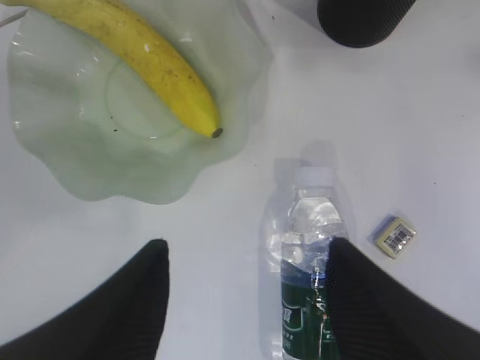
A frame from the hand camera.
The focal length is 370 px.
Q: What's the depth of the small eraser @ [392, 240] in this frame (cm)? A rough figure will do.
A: Close to 33 centimetres.
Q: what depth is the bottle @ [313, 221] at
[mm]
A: 297 millimetres or so.
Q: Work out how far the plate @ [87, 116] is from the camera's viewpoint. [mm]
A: Close to 358 millimetres.
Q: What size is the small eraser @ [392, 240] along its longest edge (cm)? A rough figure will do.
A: It comes to about 3 centimetres.
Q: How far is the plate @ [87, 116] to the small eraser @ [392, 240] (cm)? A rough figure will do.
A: They're about 30 centimetres apart.
